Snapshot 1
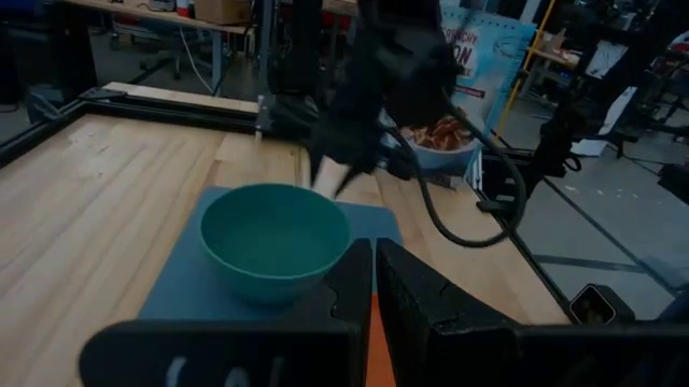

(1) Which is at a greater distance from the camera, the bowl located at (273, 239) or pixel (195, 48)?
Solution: Pixel (195, 48).
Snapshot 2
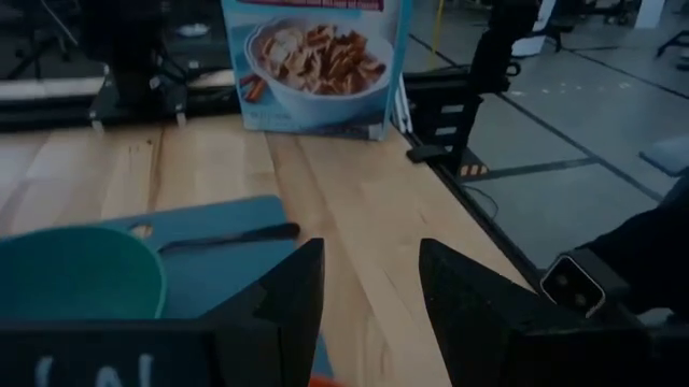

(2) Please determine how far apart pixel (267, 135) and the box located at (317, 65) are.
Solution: 0.13 meters.
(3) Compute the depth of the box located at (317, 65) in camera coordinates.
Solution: 0.44 meters.
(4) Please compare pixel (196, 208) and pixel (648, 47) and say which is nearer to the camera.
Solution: Pixel (196, 208).
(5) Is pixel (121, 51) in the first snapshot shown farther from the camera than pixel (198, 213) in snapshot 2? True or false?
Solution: True.
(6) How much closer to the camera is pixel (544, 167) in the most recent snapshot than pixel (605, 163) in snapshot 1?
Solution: 1.66 meters.
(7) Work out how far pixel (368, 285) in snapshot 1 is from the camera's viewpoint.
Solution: 0.08 meters.
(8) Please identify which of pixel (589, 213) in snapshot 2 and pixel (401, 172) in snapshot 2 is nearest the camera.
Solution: Pixel (401, 172) in snapshot 2.
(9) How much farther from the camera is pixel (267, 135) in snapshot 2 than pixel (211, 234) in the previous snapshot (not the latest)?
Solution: 0.14 meters.
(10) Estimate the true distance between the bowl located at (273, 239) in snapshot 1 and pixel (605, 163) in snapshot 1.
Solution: 4.38 meters.
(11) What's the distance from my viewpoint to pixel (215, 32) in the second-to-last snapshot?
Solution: 2.73 meters.
